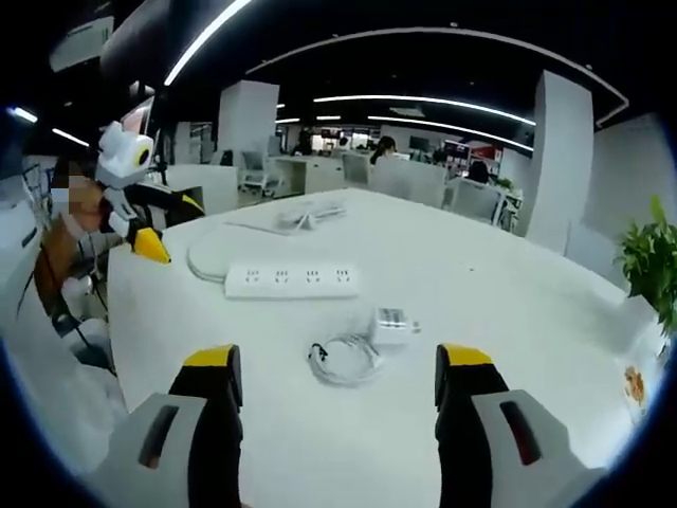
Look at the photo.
Relative to the camera, the charger at x=391, y=324 sits at a depth of twenty-four centimetres.
Seen from the camera, the strip at x=293, y=280 lies at a depth of thirty-two centimetres.
Along its longest axis, the strip at x=293, y=280 measures twenty-one centimetres.
